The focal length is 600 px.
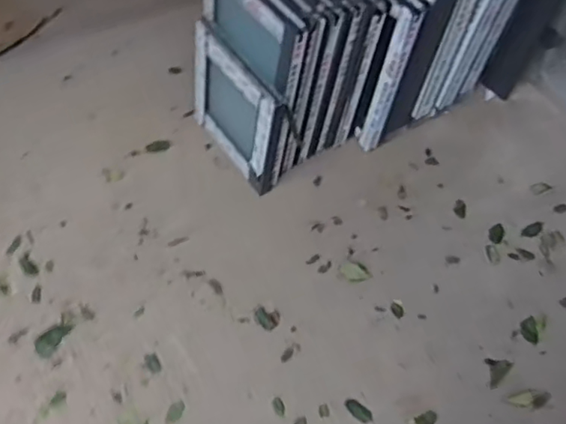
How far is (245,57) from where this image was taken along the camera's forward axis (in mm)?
1516

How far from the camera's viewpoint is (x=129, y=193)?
1.803 m

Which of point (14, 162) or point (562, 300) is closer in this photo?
point (562, 300)

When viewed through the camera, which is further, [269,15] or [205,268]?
[205,268]

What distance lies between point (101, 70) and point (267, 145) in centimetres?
70.2

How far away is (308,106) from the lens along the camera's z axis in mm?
1648

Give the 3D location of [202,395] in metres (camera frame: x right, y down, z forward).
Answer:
(-0.207, 0.463, 1.497)

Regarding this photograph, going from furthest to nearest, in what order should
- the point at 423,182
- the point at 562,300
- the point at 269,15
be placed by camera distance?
the point at 423,182, the point at 562,300, the point at 269,15

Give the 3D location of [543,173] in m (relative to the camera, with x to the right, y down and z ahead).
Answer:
(0.767, -0.113, 1.807)

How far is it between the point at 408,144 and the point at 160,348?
0.951m

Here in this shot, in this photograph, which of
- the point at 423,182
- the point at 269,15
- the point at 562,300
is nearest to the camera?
the point at 269,15

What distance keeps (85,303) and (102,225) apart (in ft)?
0.803

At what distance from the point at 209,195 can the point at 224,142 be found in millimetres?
165

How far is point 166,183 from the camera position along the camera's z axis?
181.9cm

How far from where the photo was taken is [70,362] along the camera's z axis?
5.062 feet

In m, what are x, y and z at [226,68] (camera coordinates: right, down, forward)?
(-0.152, -0.378, 1.589)

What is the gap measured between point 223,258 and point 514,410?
836 mm

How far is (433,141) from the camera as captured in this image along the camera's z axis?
1863mm

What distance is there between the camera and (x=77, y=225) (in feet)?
5.717

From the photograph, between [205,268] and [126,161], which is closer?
[205,268]

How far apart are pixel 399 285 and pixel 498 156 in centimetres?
52.1

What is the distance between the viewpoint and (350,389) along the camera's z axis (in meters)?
1.487

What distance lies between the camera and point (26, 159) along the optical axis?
5.966ft
